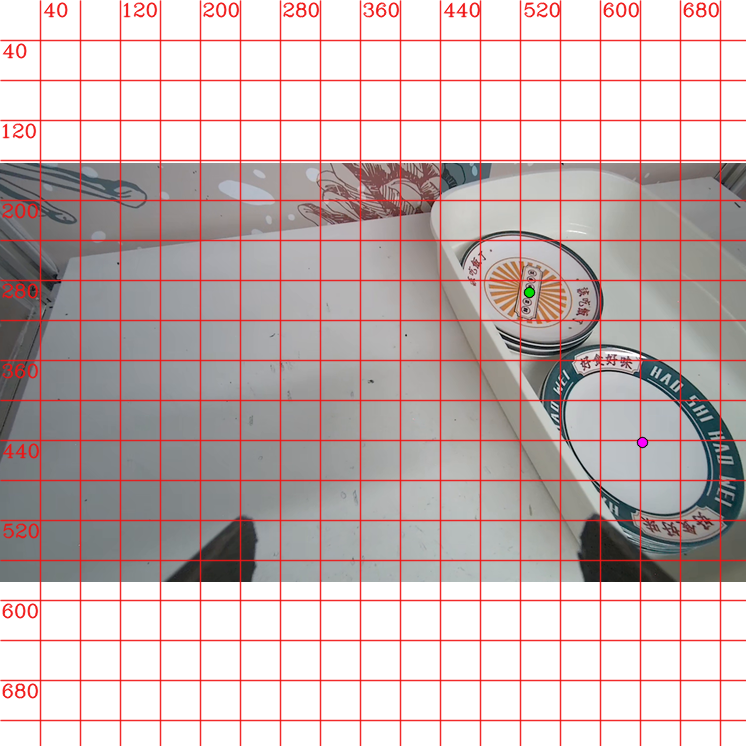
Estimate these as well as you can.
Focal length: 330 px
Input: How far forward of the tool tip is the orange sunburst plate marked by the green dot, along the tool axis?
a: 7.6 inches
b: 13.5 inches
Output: b: 13.5 inches
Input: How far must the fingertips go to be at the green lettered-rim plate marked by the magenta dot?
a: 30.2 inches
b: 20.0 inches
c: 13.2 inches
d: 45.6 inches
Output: c: 13.2 inches
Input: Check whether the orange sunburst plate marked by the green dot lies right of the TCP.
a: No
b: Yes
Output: b: Yes
